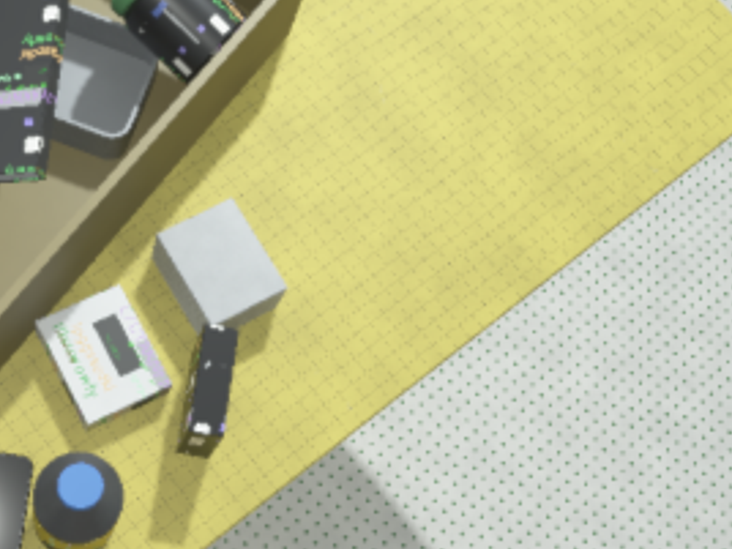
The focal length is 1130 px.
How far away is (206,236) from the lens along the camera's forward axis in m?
0.907

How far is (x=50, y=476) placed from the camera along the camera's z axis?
2.449ft

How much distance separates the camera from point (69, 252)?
2.723 feet

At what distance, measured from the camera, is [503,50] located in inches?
43.63

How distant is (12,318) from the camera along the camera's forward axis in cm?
79.9

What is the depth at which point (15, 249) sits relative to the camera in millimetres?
905

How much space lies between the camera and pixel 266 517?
1814mm
